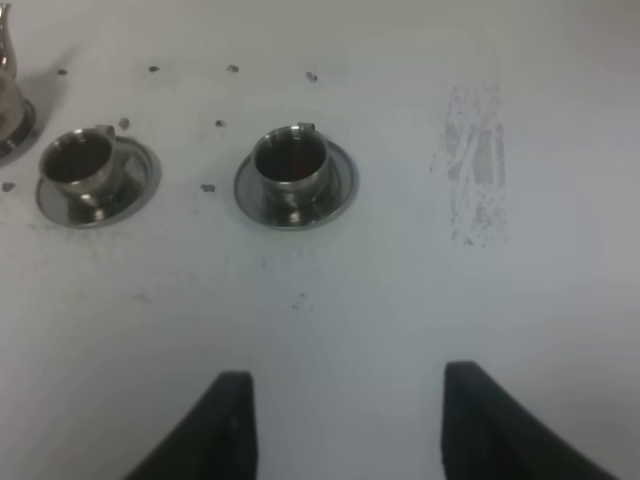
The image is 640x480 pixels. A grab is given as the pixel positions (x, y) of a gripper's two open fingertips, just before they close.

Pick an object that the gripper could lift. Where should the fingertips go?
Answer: [[51, 226], [153, 163]]

